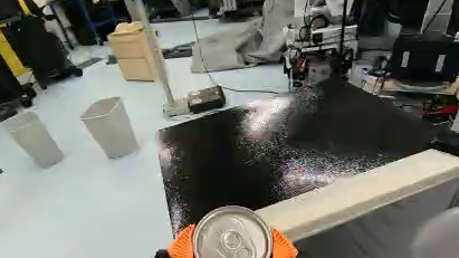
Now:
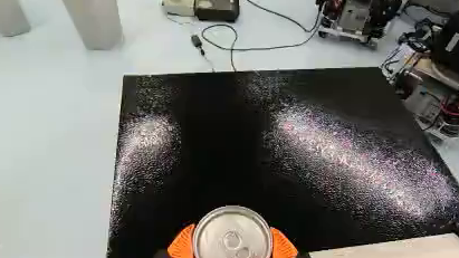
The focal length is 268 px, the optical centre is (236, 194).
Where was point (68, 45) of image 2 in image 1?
[94, 160]
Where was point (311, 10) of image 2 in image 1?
[282, 80]
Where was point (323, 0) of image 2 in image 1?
[289, 69]
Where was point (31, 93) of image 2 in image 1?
[70, 203]
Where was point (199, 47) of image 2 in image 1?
hidden
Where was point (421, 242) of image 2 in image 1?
[408, 161]
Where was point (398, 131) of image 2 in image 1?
[365, 106]
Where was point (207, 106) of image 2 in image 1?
[217, 132]
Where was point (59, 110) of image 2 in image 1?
[95, 209]
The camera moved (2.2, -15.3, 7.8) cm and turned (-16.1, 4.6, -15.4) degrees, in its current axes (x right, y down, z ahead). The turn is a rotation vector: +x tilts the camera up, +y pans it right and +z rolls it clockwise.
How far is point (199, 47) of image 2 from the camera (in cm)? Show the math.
Match in image 1: hidden, so can't triangulate
Depth ≈ 194.5 cm
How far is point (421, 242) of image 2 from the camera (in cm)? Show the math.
Match in image 1: (408, 161)
Lens distortion: small
Corrected for the turn = (408, 161) rotated by (16.1, -4.6, 15.4) degrees = (399, 130)
Disparity in y = 130 - 242 = -112 px
Pixels from centre = 130 - 194 = -64 px
Depth = (focal length * move down - pixels from centre * move ahead) / disparity = (268 * (-15.3) - (-64) * 7.8) / (-112) = (-4100.4 - (-499.2)) / (-112) = -3601.2 / (-112) = 32.2 cm
